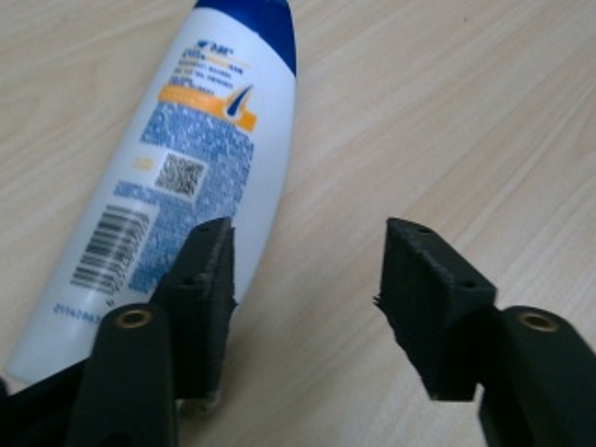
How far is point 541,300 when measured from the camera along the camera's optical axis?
0.561ft

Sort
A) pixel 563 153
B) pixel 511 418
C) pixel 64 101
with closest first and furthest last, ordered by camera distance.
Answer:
pixel 511 418 < pixel 64 101 < pixel 563 153

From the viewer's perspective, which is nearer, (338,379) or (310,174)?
(338,379)

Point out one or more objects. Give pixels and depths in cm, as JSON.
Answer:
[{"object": "bottle", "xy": [196, 159], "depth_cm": 13.2}]

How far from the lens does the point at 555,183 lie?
0.195m

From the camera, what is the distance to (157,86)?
144 mm

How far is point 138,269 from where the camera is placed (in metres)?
0.121

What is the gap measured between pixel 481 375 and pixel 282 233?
0.335 feet

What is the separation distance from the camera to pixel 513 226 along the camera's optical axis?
0.599 ft

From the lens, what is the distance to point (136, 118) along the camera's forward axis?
0.457ft

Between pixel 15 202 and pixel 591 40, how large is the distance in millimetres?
304

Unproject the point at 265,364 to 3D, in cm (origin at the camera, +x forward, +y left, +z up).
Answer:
(14.6, 1.2, -5.1)

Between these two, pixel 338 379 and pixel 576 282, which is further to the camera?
pixel 576 282

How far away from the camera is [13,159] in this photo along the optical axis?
0.528ft

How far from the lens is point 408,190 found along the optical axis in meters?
0.182

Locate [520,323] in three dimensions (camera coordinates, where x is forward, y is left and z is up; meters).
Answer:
(0.067, -0.036, -0.016)
